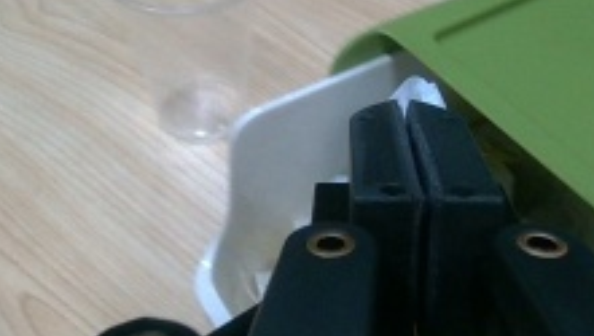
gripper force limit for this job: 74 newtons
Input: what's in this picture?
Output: a black gripper is reaching into a white container with a green lid or cover on a light wood-grain surface, with a clear plastic cup nearby.
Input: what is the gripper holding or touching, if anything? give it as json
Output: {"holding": "something white and crumpled-looking at the fingertips, possibly held"}
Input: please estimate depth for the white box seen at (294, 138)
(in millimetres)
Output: ~186 millimetres.
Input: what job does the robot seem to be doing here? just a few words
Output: putting something in a bin, maybe
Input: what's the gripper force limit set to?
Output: the gripper force limit is 74 newtons.
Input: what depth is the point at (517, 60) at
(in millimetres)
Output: ~175 millimetres.
